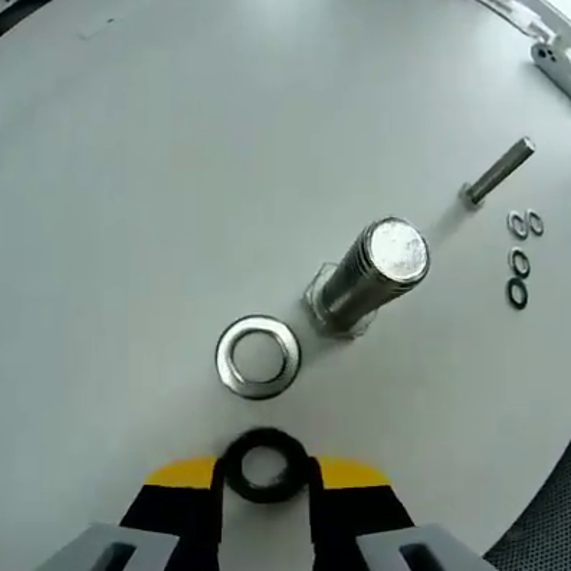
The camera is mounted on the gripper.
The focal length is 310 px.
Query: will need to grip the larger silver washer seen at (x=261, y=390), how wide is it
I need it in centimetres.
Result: 3.7 centimetres
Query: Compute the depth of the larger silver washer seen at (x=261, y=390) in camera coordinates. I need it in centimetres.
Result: 12.8 centimetres
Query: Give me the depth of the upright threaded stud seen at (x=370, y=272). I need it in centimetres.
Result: 7.0 centimetres
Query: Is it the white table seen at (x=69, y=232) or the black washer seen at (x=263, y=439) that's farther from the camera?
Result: The white table
